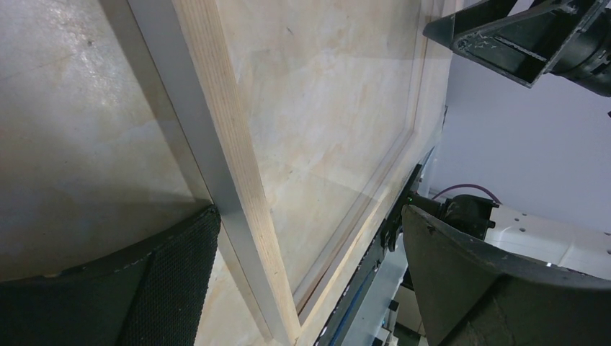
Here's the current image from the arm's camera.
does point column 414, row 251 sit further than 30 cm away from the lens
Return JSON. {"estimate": false}
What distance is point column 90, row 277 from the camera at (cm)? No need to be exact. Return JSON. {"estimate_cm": 7}
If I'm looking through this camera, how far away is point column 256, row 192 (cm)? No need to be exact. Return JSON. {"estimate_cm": 14}
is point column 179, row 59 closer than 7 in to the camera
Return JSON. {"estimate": true}
